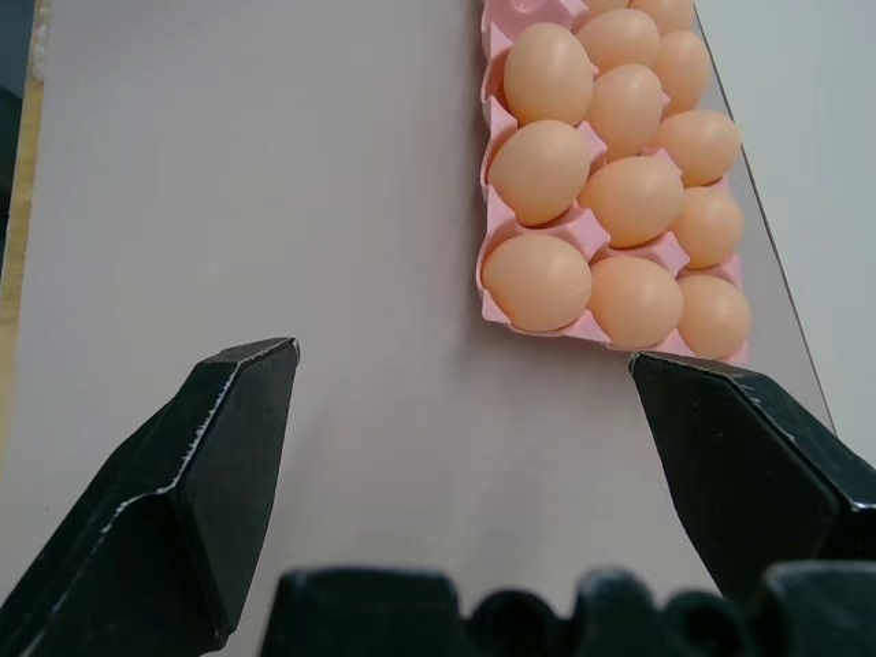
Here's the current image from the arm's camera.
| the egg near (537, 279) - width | 3.7cm |
